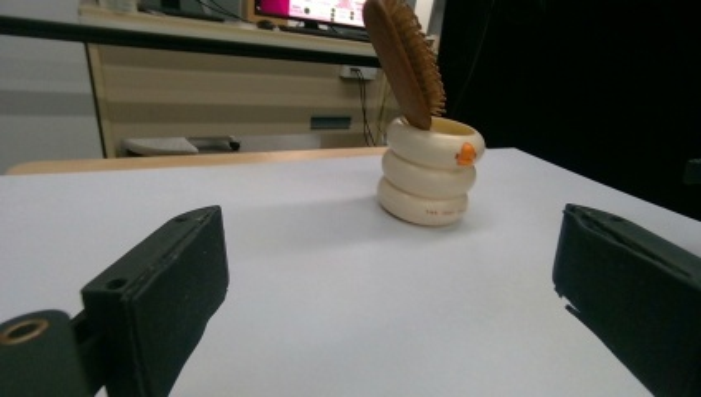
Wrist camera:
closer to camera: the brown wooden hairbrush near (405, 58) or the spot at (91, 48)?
brown wooden hairbrush near (405, 58)
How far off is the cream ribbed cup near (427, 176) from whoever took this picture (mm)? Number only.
351
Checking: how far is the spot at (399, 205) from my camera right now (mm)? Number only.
375
